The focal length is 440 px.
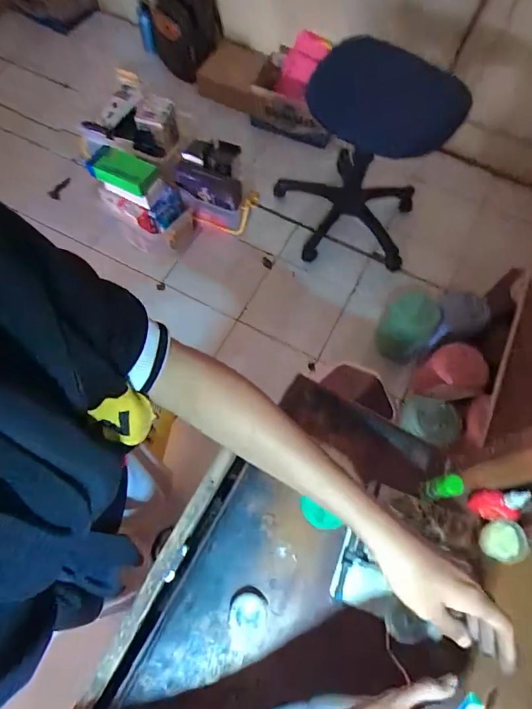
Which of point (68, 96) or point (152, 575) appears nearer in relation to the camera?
point (152, 575)

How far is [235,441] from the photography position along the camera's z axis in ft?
1.212

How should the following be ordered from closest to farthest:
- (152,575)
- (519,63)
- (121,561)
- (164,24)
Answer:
(152,575), (121,561), (519,63), (164,24)

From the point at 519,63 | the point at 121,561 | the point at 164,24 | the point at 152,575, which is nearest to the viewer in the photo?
the point at 152,575

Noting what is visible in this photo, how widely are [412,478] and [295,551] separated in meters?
0.155

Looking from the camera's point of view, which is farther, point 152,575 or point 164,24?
point 164,24

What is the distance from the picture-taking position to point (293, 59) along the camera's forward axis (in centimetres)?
153.1

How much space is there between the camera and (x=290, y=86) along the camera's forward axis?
165.8 cm

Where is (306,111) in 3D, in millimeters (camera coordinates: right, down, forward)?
(139, -830, 1492)

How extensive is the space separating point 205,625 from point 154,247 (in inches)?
46.28

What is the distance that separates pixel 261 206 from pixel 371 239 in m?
0.397

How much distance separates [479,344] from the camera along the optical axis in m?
1.284

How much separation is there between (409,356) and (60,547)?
1.189 m

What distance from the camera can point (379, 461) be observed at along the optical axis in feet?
1.672

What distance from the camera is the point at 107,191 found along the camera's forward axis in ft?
4.300

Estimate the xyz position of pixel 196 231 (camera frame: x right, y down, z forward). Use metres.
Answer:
(-0.232, -0.410, 1.453)

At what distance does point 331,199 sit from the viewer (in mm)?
1476

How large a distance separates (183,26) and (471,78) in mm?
951

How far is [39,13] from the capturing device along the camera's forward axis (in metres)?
1.594

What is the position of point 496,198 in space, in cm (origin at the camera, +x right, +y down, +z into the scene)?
(79.5, -53.8, 150.3)

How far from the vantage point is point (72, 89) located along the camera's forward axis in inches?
60.66

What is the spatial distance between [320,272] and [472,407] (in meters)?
0.657
